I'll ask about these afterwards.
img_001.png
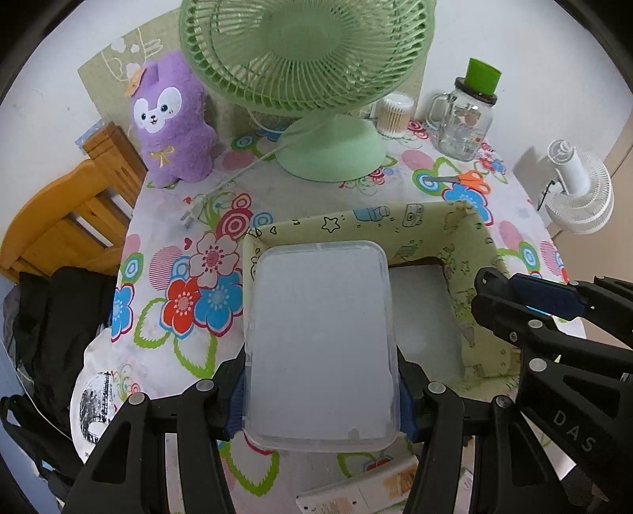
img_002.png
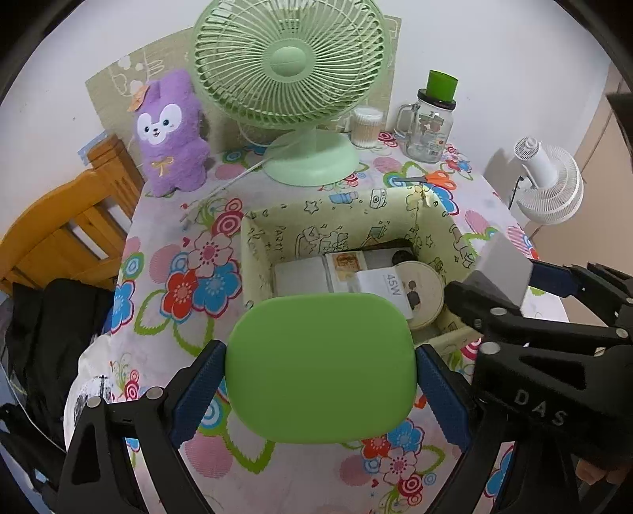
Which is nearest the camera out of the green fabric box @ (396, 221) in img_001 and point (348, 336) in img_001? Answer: Point (348, 336) in img_001
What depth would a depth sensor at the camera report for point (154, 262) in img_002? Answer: 30 cm
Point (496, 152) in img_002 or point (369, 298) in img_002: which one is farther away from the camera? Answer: Point (496, 152) in img_002
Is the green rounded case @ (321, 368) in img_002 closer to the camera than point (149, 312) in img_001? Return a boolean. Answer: True
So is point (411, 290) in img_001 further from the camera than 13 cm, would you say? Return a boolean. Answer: True
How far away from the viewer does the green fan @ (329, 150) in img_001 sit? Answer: 32 cm
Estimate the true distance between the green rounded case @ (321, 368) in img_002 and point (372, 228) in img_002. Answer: 19 cm
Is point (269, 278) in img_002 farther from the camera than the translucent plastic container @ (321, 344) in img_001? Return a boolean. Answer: True
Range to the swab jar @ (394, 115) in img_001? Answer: 32 cm
